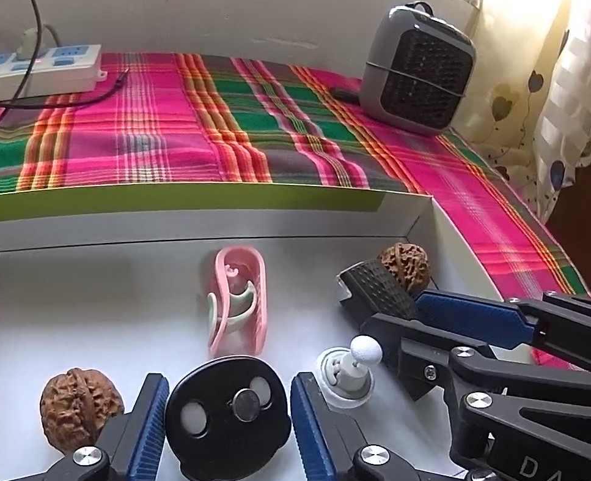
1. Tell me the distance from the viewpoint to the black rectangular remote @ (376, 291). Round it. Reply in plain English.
It's about 16 cm away.
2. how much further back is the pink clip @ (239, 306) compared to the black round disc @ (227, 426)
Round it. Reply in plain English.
Something like 4 cm.
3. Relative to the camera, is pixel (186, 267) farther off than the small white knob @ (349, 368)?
Yes.
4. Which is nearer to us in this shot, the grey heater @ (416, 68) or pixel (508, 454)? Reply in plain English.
Closer: pixel (508, 454)
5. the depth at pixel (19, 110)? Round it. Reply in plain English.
Its depth is about 23 cm.
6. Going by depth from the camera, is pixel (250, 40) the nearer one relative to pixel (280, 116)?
No.
